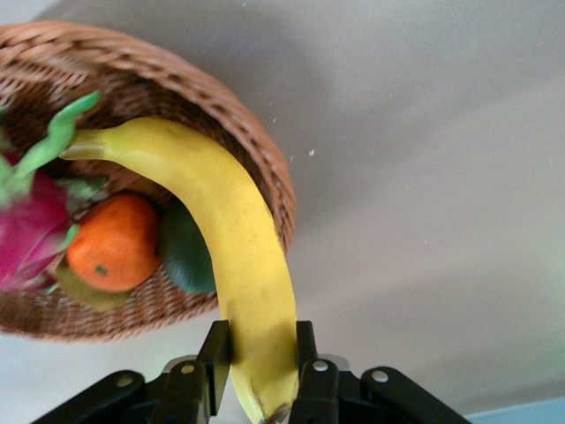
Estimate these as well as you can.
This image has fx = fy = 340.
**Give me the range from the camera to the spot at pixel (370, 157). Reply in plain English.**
About 28.6 cm.

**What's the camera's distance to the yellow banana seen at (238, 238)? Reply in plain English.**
16.0 cm from the camera.

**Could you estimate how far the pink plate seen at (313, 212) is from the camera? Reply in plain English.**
This image doesn't seem to have a pink plate in it.

